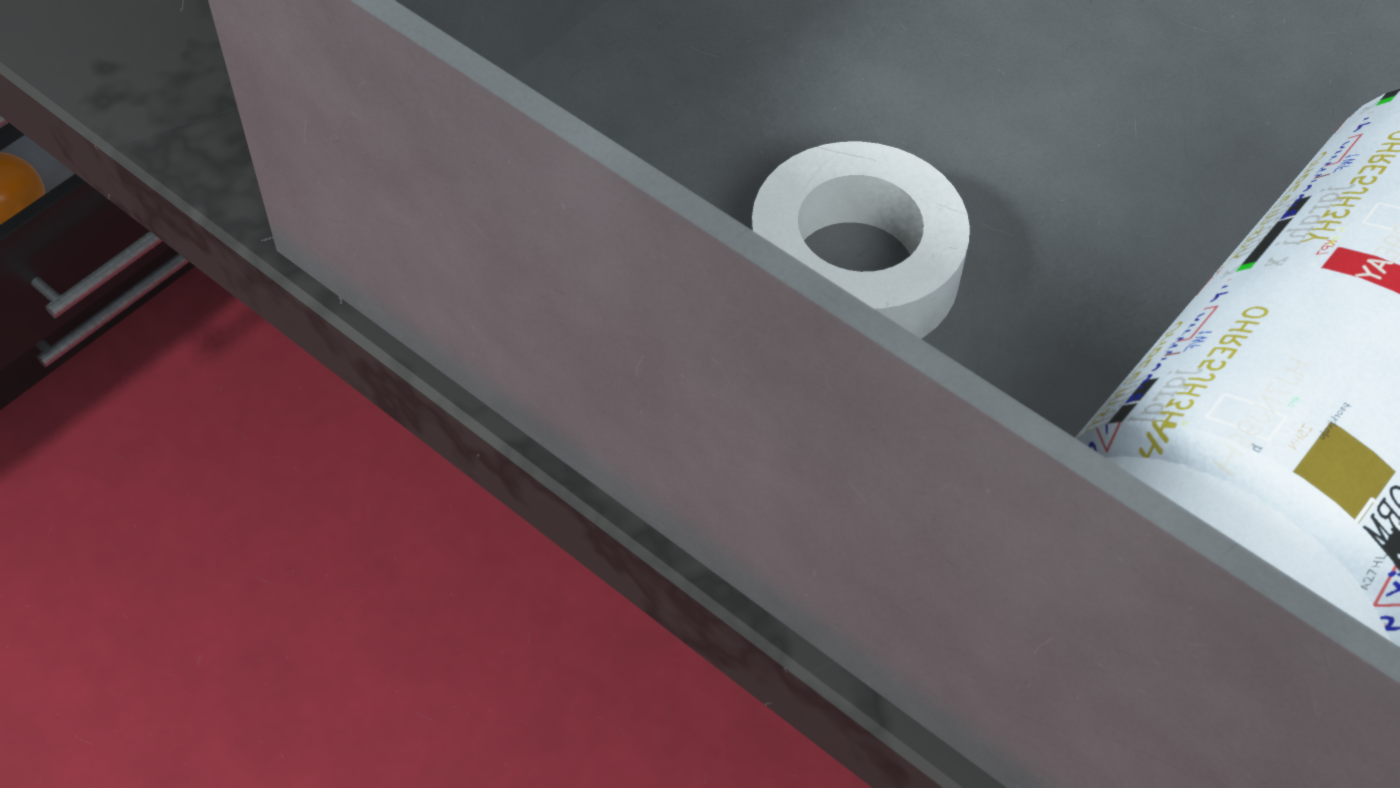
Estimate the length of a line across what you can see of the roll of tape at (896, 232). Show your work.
Actual span ≈ 5.5 cm
Edges: (785, 161), (960, 274)
Span in pixels = √((960 − 785)² + (274 − 161)²) = 208 px
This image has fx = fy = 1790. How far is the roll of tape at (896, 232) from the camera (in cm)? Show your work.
Distance from the camera = focal length × actual span ÷ span in pixels = 1790 × 5.5 ÷ 208 = 47.3 cm
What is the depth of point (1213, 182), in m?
0.490
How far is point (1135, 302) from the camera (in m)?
0.465
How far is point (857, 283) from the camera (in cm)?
44.3
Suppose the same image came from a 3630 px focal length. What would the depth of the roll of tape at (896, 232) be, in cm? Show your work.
Distance from the camera = focal length × actual span ÷ span in pixels = 3630 × 5.5 ÷ 208 = 96.0 cm
